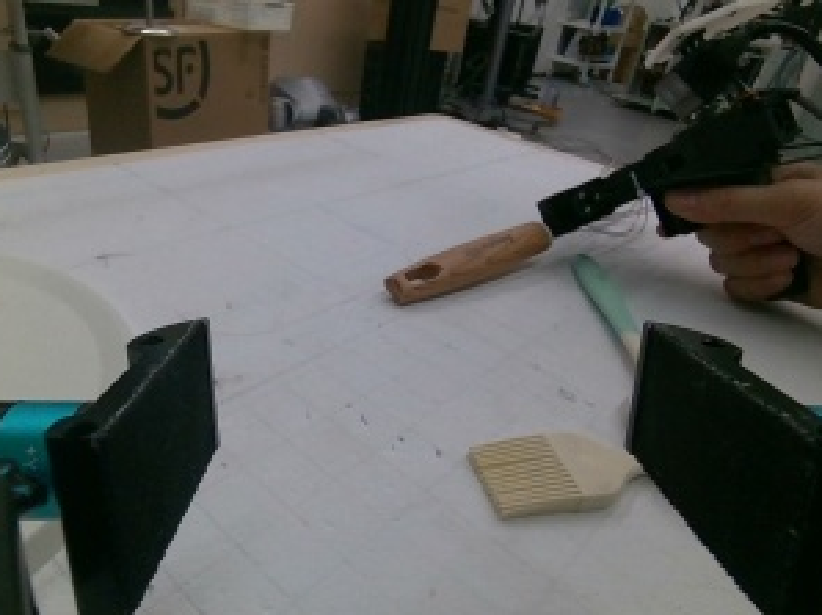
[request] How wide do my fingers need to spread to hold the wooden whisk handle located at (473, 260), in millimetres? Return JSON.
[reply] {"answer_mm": 24}
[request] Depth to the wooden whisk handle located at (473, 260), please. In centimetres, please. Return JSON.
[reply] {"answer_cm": 32.5}
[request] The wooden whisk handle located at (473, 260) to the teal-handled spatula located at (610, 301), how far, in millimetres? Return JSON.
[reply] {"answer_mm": 79}
